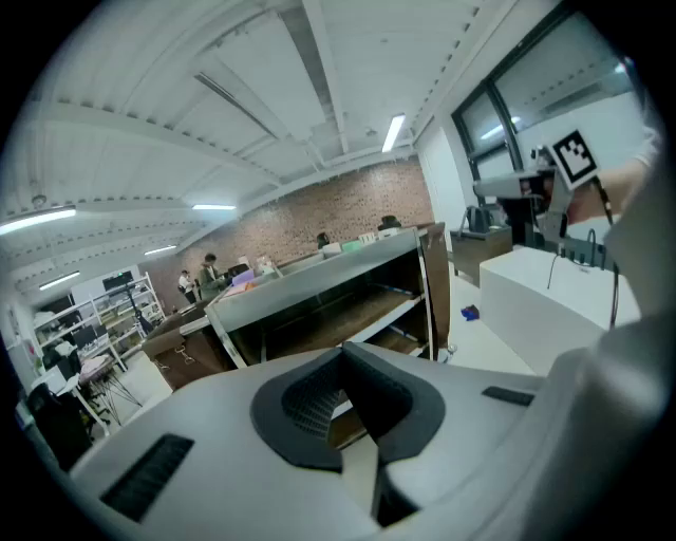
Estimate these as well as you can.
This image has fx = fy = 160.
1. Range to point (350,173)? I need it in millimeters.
3508 millimeters
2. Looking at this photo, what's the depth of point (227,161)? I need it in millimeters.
1879 millimeters
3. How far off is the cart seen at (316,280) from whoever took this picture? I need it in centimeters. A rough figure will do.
44 centimeters
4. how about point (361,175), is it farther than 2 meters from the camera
Yes
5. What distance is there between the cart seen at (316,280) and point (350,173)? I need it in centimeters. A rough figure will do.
386 centimeters
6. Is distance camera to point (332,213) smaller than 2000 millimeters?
No
